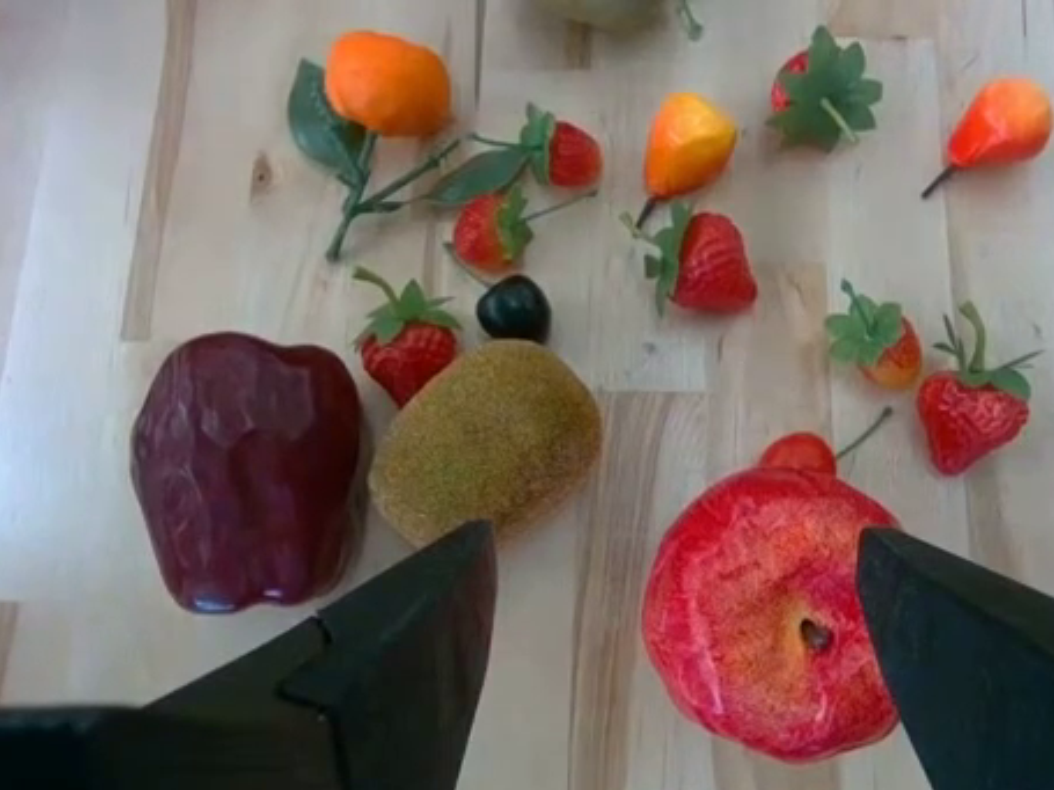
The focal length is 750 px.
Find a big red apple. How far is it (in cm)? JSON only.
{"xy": [765, 615], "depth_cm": 18.3}
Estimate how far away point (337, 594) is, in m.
0.255
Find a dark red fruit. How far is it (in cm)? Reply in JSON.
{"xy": [244, 464], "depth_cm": 20.7}
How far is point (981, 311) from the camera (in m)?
0.262
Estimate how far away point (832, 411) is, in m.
0.258
